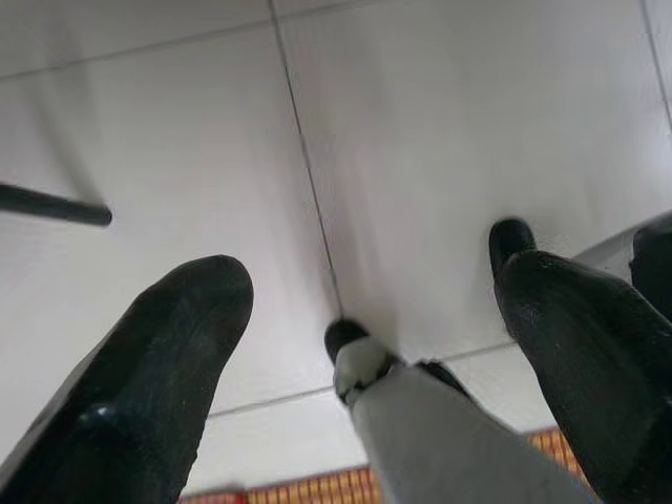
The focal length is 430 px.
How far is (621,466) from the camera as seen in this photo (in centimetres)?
6.4

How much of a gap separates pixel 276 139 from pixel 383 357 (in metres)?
0.38

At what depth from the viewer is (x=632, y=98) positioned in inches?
25.23

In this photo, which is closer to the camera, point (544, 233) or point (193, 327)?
point (193, 327)

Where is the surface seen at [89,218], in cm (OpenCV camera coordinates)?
(-33.3, -4.0, 56.4)

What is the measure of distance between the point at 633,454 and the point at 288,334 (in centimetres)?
57.5

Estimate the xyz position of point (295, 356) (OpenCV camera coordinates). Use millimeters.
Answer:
(-65, 154, 614)

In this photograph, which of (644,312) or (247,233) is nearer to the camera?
(644,312)

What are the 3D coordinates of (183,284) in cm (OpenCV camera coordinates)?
(-2.9, 0.6, 7.8)

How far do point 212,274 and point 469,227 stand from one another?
1.947ft

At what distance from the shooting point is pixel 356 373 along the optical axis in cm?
35.0

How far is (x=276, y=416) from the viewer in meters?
0.63

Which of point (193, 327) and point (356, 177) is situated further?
point (356, 177)

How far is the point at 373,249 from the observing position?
0.63 m

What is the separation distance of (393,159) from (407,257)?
0.15 m

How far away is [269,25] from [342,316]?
436 millimetres

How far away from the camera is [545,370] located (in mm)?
84

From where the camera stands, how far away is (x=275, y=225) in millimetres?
620

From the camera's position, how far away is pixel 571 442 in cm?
7.8

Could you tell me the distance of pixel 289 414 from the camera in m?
0.63

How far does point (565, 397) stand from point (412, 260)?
557 millimetres
